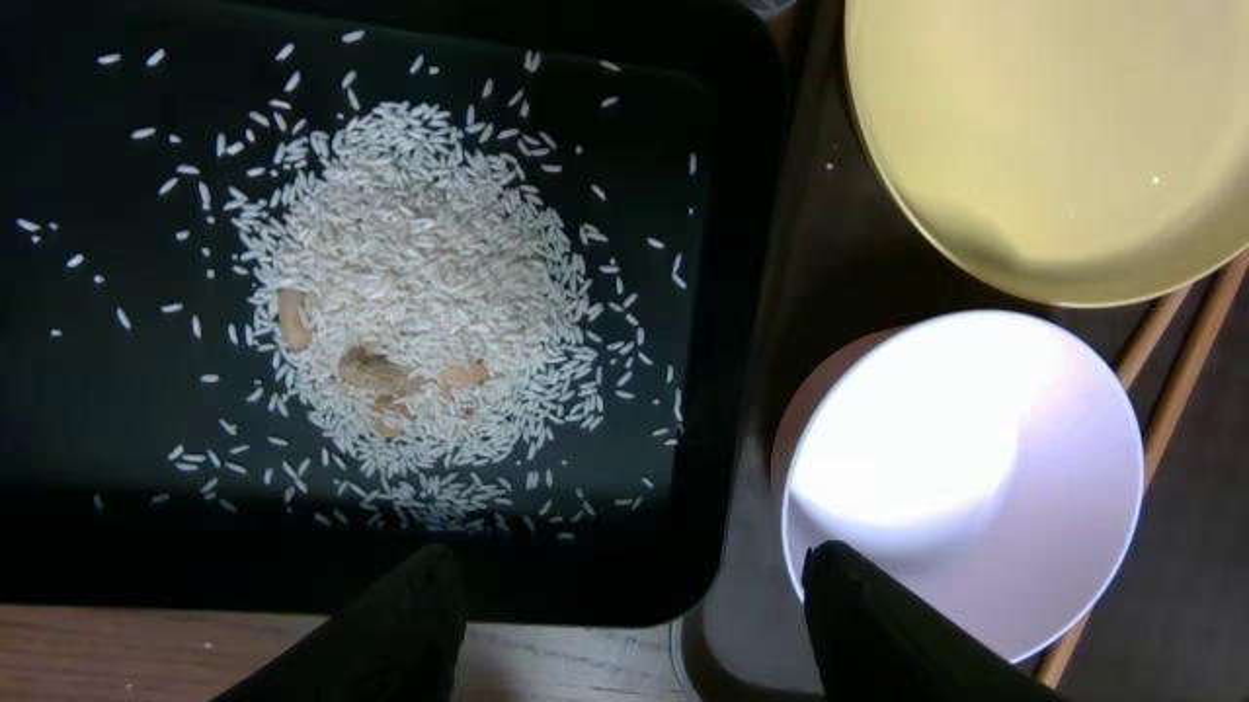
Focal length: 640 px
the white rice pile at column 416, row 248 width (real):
10.8 cm.
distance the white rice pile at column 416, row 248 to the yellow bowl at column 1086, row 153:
23.8 cm.
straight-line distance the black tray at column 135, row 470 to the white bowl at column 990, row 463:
30.4 cm.
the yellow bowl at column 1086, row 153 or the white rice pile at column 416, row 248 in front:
The white rice pile.
